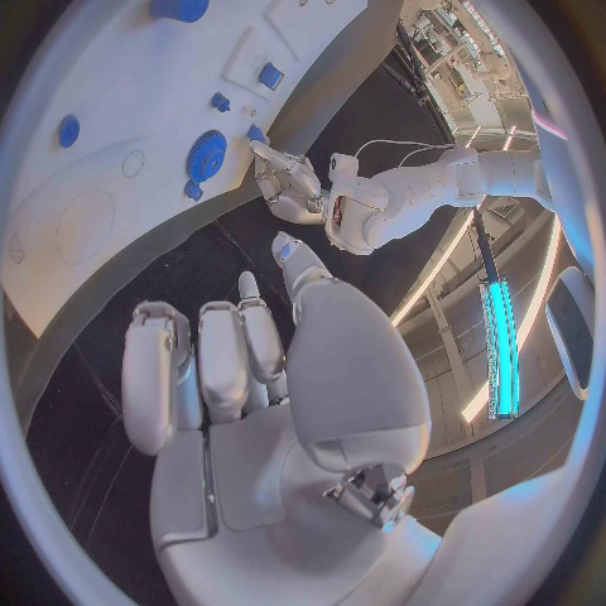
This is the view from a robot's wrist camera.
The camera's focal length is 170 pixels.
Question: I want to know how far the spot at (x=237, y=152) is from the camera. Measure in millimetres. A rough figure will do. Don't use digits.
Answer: two hundred forty-three millimetres

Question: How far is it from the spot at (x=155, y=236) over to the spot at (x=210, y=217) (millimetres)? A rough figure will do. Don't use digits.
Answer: one hundred fifty-four millimetres

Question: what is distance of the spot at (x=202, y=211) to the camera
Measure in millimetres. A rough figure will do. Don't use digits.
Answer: two hundred eighty-two millimetres

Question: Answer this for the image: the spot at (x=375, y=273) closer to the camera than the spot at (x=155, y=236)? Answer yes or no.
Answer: no

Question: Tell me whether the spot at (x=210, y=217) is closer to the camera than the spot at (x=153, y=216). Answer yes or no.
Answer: no

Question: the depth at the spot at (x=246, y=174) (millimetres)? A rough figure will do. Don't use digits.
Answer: three hundred forty millimetres

